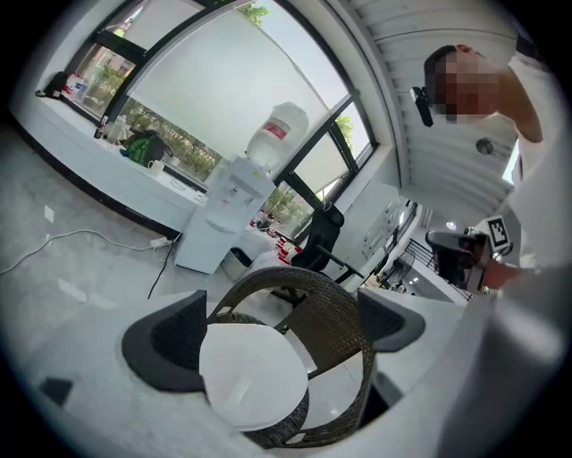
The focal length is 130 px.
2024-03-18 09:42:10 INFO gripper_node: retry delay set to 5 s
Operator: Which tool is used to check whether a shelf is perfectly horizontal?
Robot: A spirit level
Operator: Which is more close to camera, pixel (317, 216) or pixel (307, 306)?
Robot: Pixel (307, 306)
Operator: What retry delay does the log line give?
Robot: The retry delay is 5 s.
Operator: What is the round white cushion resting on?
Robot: A brown wicker chair
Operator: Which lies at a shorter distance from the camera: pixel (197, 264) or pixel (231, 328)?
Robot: Pixel (231, 328)
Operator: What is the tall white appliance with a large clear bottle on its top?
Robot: A water dispenser
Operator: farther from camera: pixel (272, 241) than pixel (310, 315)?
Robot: Yes
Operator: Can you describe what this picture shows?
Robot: A fisheye view of a bright room with large windows, a water dispenser, chairs and a person at the right, with dark gripper fingers in the foreground.
